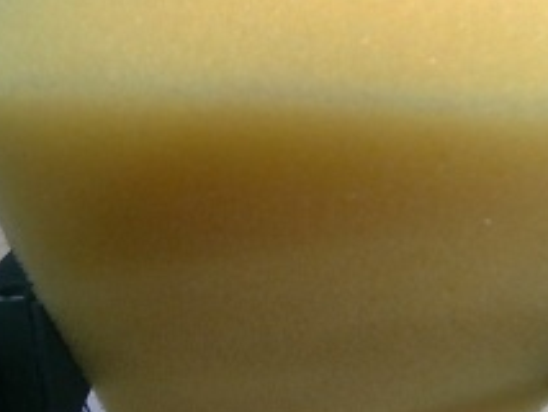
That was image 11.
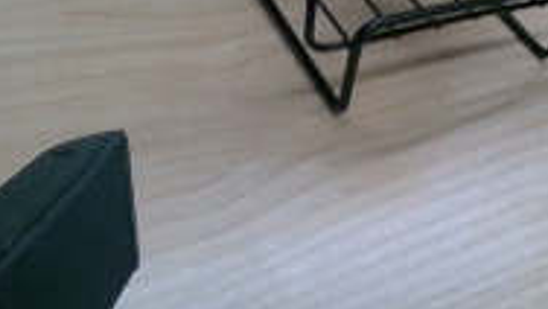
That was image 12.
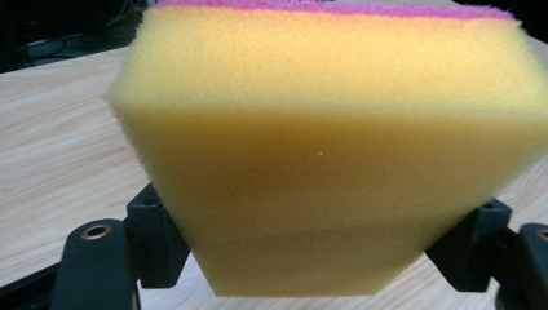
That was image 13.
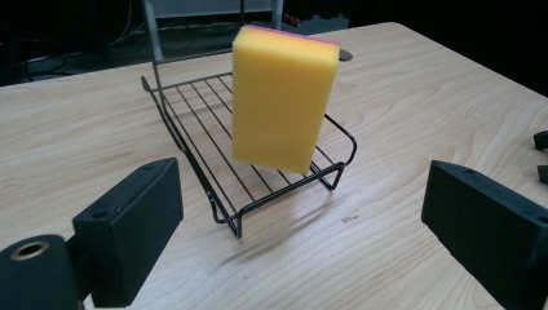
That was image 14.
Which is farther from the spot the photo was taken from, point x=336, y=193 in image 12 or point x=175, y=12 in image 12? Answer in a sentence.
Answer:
Checking point x=336, y=193 in image 12 against point x=175, y=12 in image 12, the farther from the camera turns out to be point x=175, y=12 in image 12.
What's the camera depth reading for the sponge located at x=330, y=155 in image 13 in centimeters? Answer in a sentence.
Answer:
The distance from the camera to the sponge located at x=330, y=155 in image 13 comes out to 4.4cm.
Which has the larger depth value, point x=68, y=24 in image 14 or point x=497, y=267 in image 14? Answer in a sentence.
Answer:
For point x=68, y=24 in image 14 versus point x=497, y=267 in image 14, the deeper object is point x=68, y=24 in image 14.
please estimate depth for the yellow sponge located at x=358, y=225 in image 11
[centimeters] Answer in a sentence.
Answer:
The estimated depth of the yellow sponge located at x=358, y=225 in image 11 from the camera is 4.6cm.
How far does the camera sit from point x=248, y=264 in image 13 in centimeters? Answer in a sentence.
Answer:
The image puts point x=248, y=264 in image 13 at a depth of 8.0cm.
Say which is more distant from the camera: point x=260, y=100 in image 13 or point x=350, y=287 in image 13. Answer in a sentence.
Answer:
Between point x=260, y=100 in image 13 and point x=350, y=287 in image 13, the object deeper in the scene is point x=350, y=287 in image 13.
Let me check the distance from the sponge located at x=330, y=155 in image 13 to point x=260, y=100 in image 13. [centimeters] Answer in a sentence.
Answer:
The distance from the sponge located at x=330, y=155 in image 13 to point x=260, y=100 in image 13 is 1.5cm.
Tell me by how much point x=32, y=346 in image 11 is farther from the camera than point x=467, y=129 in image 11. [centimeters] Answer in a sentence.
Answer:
With point x=467, y=129 in image 11 set to zero depth, point x=32, y=346 in image 11 sits at 2.8cm.
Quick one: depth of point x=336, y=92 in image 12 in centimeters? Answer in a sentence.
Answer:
The camera is separated from point x=336, y=92 in image 12 by 24.6cm.
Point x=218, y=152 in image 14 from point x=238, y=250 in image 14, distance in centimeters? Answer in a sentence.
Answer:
In the real scene, point x=218, y=152 in image 14 and point x=238, y=250 in image 14 are separated by 11.5cm, point to point.
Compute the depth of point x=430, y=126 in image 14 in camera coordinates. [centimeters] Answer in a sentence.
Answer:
The depth of point x=430, y=126 in image 14 is 38.4cm.
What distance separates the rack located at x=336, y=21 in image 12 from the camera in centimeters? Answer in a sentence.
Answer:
The depth of the rack located at x=336, y=21 in image 12 is 27.5cm.
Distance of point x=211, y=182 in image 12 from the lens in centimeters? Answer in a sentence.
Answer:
Relative to the camera, point x=211, y=182 in image 12 sits at a depth of 21.4cm.
